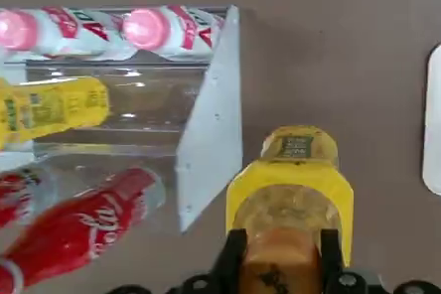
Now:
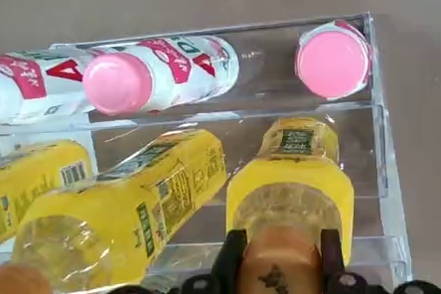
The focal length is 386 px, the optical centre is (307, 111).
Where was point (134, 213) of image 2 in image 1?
[2, 101]
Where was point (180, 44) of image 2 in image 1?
[77, 13]
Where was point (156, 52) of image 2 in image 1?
[51, 15]
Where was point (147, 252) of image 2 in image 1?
[9, 128]
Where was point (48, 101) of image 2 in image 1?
out of view
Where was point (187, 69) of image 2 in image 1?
[75, 29]
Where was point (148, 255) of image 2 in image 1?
[9, 130]
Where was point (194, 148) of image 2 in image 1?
[75, 85]
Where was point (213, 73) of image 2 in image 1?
[105, 38]
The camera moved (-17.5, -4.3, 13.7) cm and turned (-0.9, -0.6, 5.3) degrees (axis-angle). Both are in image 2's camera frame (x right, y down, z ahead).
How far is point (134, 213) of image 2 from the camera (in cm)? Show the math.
In image 1: (2, 101)
Lens distortion: small
Without the rotation = (2, 101) rotated by (0.9, 0.6, -5.3) degrees = (9, 123)
Disparity in x = 9 - 134 = -125 px
Pixels from centre = 9 - 307 = -298 px
Depth = (focal length * move right - pixels from centre * move ahead) / disparity = (386 * (-17.5) - (-298) * 13.7) / (-125) = (-6755 - (-4082.6)) / (-125) = -2672.4 / (-125) = 21.4 cm
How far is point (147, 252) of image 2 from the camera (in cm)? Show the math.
In image 1: (9, 128)
Lens distortion: small
Without the rotation = (9, 128) rotated by (0.9, 0.6, -5.3) degrees = (18, 149)
Disparity in x = 18 - 147 = -129 px
Pixels from centre = 18 - 307 = -289 px
Depth = (focal length * move right - pixels from centre * move ahead) / disparity = (386 * (-17.5) - (-289) * 13.7) / (-129) = (-6755 - (-3959.3)) / (-129) = -2795.7 / (-129) = 21.7 cm
